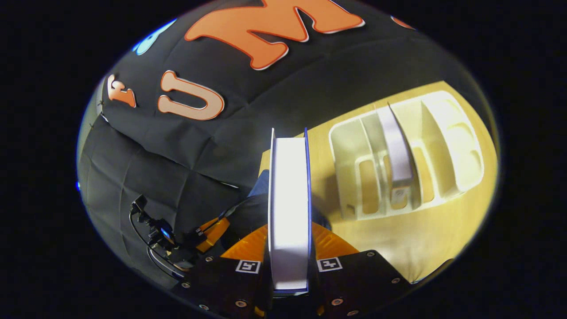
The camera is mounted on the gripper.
**How long would a straight line from the point at x=173, y=112 to the point at x=390, y=127 be in cm?**
76.0cm.

**Give me the range from the camera to the point at x=249, y=237. I need it in cm.**
10.6cm.

**Which has more distance from the camera: the point at x=173, y=112 or the point at x=339, y=149?**
The point at x=173, y=112.

**Depth ordering question: the point at x=364, y=164 in front of the point at x=207, y=207 relative to the camera? Reply YES or NO.**
YES.

**Can you tell me whether the point at x=390, y=127 or the point at x=192, y=103 is closer to the camera?**
The point at x=390, y=127.

